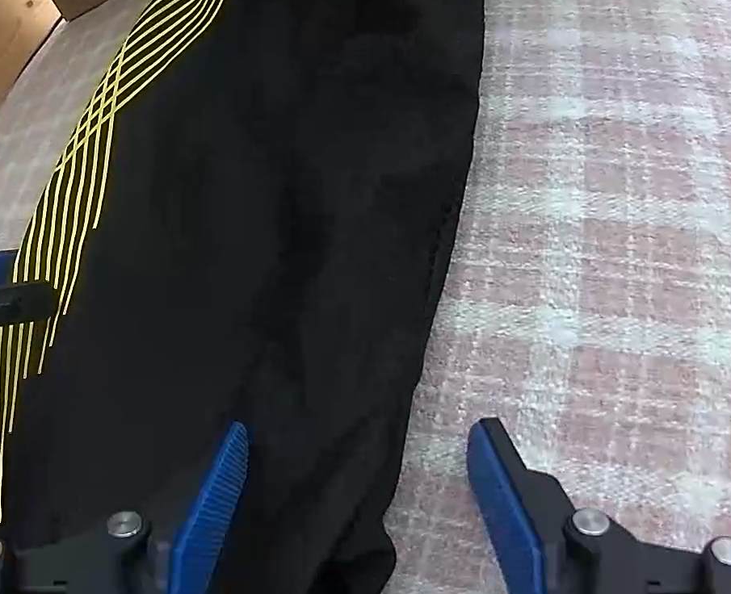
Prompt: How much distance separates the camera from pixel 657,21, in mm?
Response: It's about 160 millimetres away.

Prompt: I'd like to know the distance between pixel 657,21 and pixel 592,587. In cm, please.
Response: It's about 20.8 centimetres.

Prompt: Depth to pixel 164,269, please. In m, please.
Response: Estimated at 0.176 metres.

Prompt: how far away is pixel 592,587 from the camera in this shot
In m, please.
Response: Maybe 0.061 metres.

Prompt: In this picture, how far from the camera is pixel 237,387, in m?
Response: 0.153 metres from the camera.

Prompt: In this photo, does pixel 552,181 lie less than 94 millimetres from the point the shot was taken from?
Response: no

